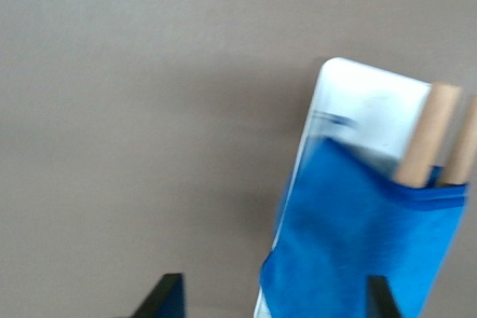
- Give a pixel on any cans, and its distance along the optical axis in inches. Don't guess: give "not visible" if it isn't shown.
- not visible
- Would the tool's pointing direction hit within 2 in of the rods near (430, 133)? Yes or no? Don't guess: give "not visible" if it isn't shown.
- No.
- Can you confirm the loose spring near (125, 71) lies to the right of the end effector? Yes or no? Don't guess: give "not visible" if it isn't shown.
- not visible
